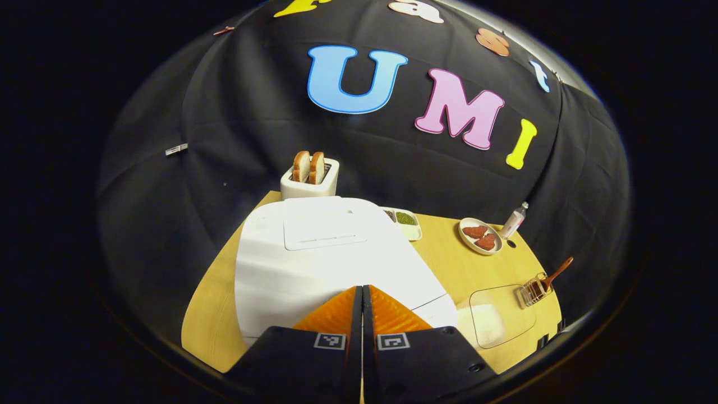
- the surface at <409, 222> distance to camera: 58.5 centimetres
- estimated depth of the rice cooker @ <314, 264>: 18.8 centimetres
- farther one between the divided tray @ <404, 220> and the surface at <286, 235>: The divided tray @ <404, 220>
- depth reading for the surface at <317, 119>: 54.3 centimetres
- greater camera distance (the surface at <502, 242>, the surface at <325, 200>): The surface at <502, 242>
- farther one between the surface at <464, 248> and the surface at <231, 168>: The surface at <231, 168>
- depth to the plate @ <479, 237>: 56.1 centimetres
